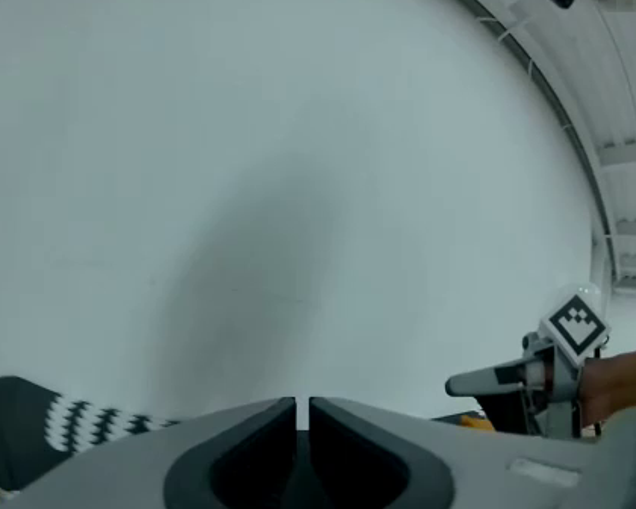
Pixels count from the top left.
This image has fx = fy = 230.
Measured in 3D, the distance from point x=458, y=349 to point x=439, y=184 is 51.6 centimetres.
Looking through the camera, point x=432, y=124 is about 62.3 centimetres away.
Of the two, point x=241, y=200 and point x=458, y=349, the farther is point x=458, y=349.
Measured from the camera, point x=165, y=414 is 32.7 centimetres away.
In this image, the depth of point x=439, y=184 is roughly 61.5 centimetres.
As far as I can tell, point x=327, y=373 is 46.3 centimetres from the camera.
A string stretched from point x=432, y=124 to point x=241, y=200 would measure 60.3 centimetres.
As far as I can tell, point x=227, y=387 is 38.2 centimetres from the camera.
